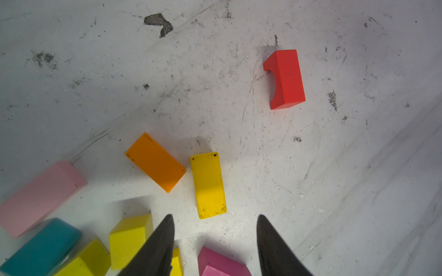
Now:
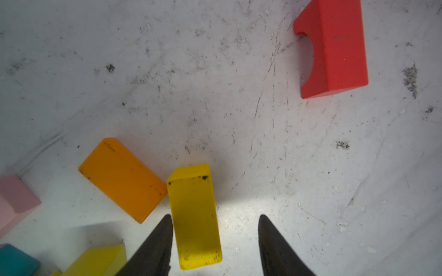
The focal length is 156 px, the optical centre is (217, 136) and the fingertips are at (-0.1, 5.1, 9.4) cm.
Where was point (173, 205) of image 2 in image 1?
[194, 174]
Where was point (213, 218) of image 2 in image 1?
[220, 182]
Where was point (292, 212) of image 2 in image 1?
[269, 185]
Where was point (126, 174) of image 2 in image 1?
[159, 157]
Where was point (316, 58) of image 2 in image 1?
[277, 85]
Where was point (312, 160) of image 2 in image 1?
[279, 149]
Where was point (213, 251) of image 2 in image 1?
[221, 203]
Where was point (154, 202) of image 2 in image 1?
[178, 176]
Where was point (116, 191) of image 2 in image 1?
[152, 169]
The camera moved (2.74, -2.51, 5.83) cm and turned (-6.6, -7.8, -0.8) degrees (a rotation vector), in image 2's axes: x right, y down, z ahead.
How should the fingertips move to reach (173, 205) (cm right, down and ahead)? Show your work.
In image 1: (194, 174)
Lens distortion: small
Corrected for the turn = (194, 174) rotated by (6.6, 7.8, 0.8) degrees = (215, 155)
Disparity in y = 155 − 205 = -50 px
Pixels from centre = 155 − 136 = 19 px
Depth = (focal length × move down − pixels from centre × move ahead) ÷ disparity = (156 × (-2.51) − 19 × 5.83) ÷ (-50) = (-391.56 − 110.77) ÷ (-50) = -502.33 ÷ (-50) = 10.0 cm
Right of the camera ≈ -2.8 cm
Down from the camera ≈ 4.2 cm
From the fingertips = (right, down, depth) − fingertips = (-2.8, 4.2, 10.0) − (-0.1, 5.1, 9.4) = (-2.7, -0.9, 0.6) cm
Would closing now pinch that exact spot? maybe
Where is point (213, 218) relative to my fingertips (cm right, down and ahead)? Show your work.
In image 1: (220, 182)
Lens distortion: small
Corrected for the turn = (220, 182) rotated by (6.6, 7.8, 0.8) degrees = (241, 164)
Disparity in y = 164 − 218 = -54 px
Pixels from centre = 164 − 136 = 28 px
Depth = (focal length × move down − pixels from centre × move ahead) ÷ disparity = (156 × (-2.51) − 28 × 5.83) ÷ (-54) = (-391.56 − 163.24) ÷ (-54) = -554.8 ÷ (-54) = 10.3 cm
Right of the camera ≈ -0.2 cm
Down from the camera ≈ 5.1 cm
From the fingertips = (right, down, depth) − fingertips = (-0.2, 5.1, 10.3) − (-0.1, 5.1, 9.4) = (-0.1, 0.0, 0.9) cm
Would closing now pinch that exact spot? maybe
